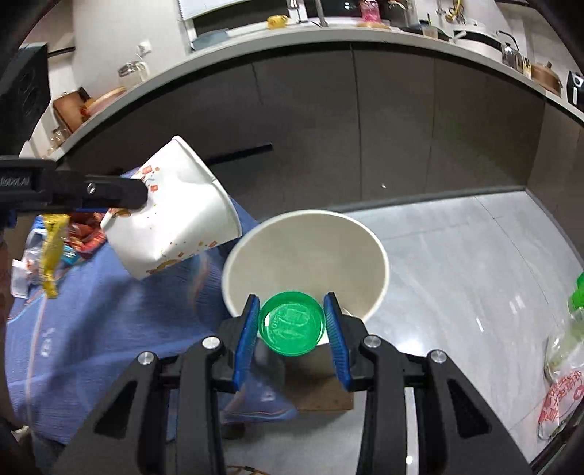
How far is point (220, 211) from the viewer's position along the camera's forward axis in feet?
0.45

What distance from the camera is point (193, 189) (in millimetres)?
134

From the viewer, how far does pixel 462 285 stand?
648 millimetres

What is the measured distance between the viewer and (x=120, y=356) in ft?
0.37

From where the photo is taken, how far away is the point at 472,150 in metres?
0.76

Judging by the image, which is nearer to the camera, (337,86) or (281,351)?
(281,351)

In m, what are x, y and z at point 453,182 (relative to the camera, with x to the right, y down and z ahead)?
(0.813, -0.309, 0.897)

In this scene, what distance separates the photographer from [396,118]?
692 mm

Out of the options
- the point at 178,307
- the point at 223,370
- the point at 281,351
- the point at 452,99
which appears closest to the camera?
the point at 223,370

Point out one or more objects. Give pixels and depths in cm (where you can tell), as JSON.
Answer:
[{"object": "green plastic lid", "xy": [292, 323], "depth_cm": 11.6}, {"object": "clear plastic bag", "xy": [564, 369]}]

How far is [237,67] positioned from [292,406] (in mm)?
893

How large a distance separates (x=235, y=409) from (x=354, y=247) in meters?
0.27

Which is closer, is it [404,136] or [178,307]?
[178,307]

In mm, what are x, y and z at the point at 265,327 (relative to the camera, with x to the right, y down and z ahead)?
(-15, 46, 116)

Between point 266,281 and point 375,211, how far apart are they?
805mm

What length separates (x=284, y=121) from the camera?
0.71 metres

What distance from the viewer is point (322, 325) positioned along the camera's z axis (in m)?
0.11

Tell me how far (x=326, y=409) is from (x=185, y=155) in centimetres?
43.1
